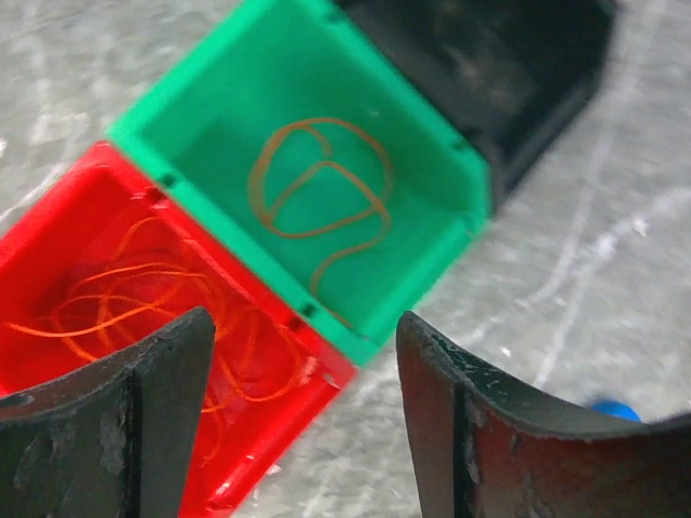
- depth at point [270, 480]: 30 centimetres
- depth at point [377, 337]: 27 centimetres
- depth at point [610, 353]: 35 centimetres
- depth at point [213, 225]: 21 centimetres
